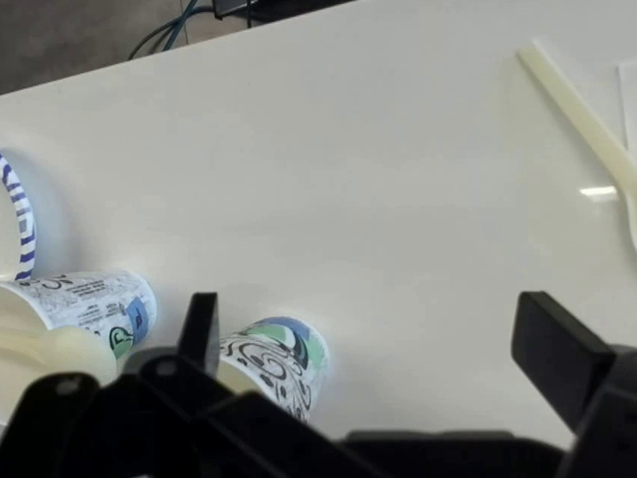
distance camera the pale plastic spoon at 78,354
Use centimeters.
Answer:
I'd say 28.4 centimeters.
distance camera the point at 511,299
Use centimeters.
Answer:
I'd say 33.1 centimeters.
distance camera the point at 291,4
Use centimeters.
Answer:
I'd say 122.4 centimeters.
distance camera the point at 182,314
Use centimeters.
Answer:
I'd say 40.2 centimeters.
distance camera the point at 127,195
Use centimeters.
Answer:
I'd say 39.9 centimeters.
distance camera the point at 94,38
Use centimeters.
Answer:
I'd say 148.6 centimeters.
